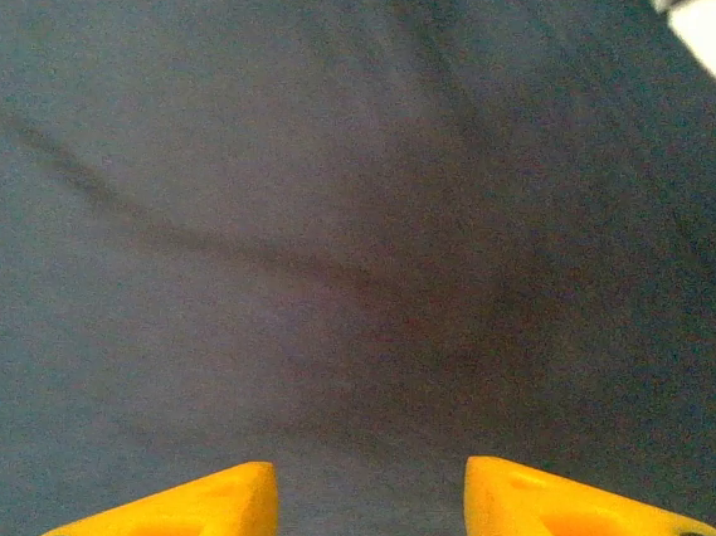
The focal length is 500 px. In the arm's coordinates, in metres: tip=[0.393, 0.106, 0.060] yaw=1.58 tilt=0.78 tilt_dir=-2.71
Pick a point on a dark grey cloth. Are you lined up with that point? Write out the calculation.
Dark grey cloth: at (365, 244)
Spot straight below the gripper: (428, 467)
Error right in the picture: about -0.015 m
Error up in the picture: about 0.063 m
Picture right, in the arm's axes = (cos(yaw), sin(yaw)) = (cos(1.58), sin(1.58)) = (-0.009, 1.000)
Picture up, in the arm's axes = (-sin(yaw), cos(yaw)) = (-1.000, -0.009)
Move = error right * picture right + error up * picture up = -0.015 * (-0.009, 1.000) + 0.063 * (-1.000, -0.009) = (-0.063, -0.016) m
Target = tip + move = (0.393, 0.106) + (-0.063, -0.016) = (0.330, 0.090) m
Distance to move = sqrt((-0.063)^2 + (-0.016)^2) = 0.065 m
Lined up (within 0.02 m)? 0.065 >= 0.02, so no
